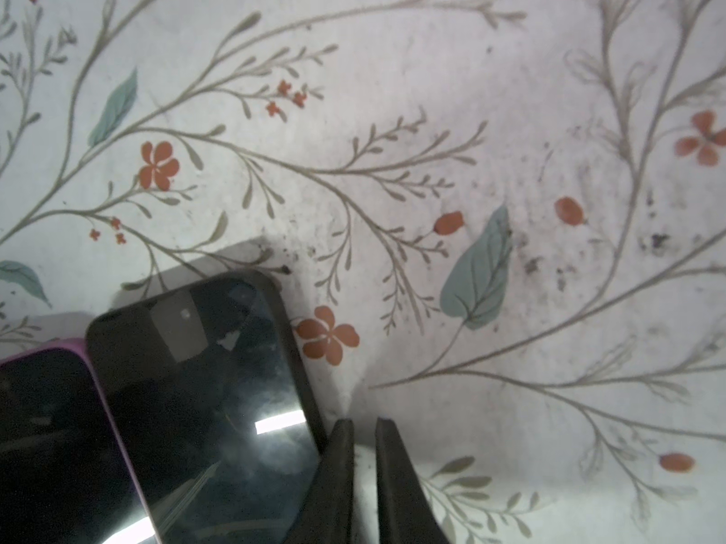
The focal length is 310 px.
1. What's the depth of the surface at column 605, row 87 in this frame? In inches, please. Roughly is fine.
~3 inches
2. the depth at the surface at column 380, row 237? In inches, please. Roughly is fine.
~4 inches
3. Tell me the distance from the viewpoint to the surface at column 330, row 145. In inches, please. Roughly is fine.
~3 inches
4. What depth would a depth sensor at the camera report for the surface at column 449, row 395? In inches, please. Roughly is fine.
~4 inches
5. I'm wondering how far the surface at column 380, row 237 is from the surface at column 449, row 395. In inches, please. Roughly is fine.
~2 inches
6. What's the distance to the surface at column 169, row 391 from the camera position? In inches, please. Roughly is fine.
~4 inches
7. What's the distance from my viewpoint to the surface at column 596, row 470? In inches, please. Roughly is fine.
~3 inches
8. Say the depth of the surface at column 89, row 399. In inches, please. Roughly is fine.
~4 inches
